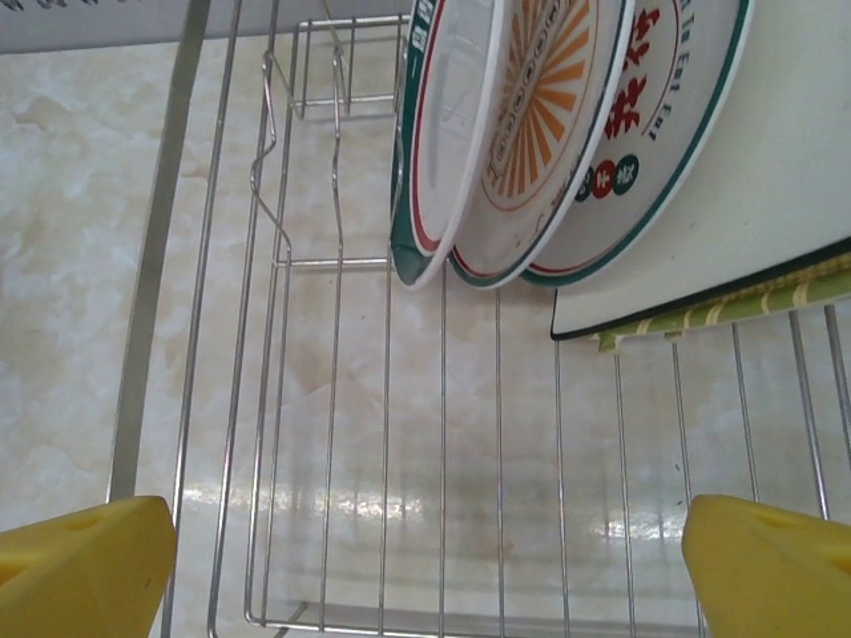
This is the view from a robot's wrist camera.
**Question:** From the camera's view, does the round plate located at <684, 49> sit to the right or to the left of the dish rack located at <521, 471>?
**Answer:** Right

**Question:** In the displayed image, does the dish rack located at <521, 471> lie down or up relative to the round plate located at <684, 49>?
**Answer:** Down

**Question:** If a person carried the dish rack located at <521, 471> to the round plate located at <684, 49>, would they be moving it farther from the camera or closer to the camera?
**Answer:** Closer

